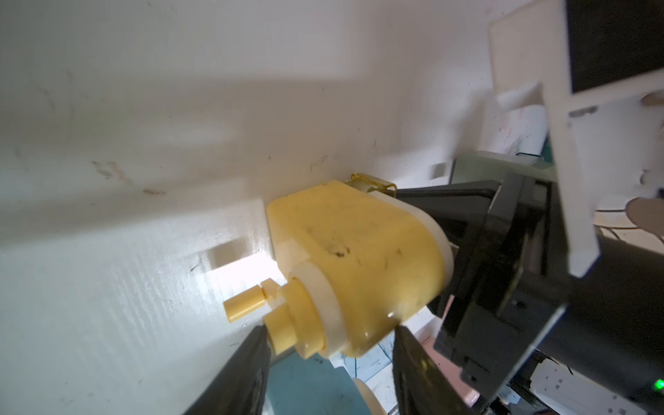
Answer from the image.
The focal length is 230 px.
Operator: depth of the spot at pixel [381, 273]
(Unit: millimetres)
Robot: The camera is 90 millimetres from the spot at pixel [381, 273].
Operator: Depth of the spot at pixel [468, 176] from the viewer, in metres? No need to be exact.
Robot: Approximately 0.22 metres.
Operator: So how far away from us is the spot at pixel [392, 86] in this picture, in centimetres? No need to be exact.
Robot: I'd say 16 centimetres.
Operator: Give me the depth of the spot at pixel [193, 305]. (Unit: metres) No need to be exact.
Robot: Looks like 0.13 metres.
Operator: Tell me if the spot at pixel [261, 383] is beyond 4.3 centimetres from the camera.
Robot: yes
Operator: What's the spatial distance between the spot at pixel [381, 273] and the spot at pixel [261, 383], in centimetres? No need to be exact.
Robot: It's about 6 centimetres.
